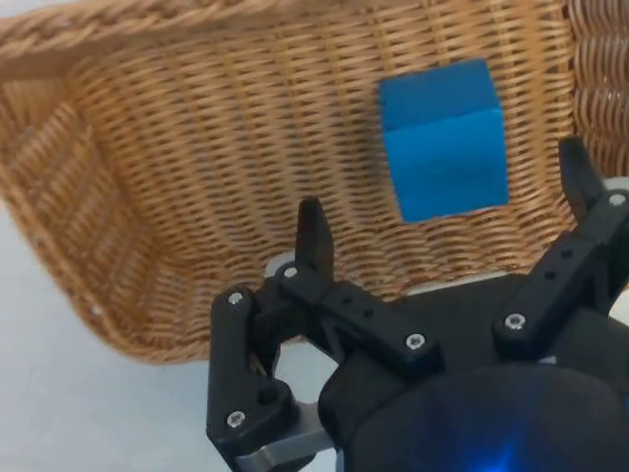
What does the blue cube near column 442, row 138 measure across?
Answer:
The blue cube near column 442, row 138 measures 51 mm across.
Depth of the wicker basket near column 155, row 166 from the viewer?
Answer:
The camera sees the wicker basket near column 155, row 166 at a depth of 354 mm.
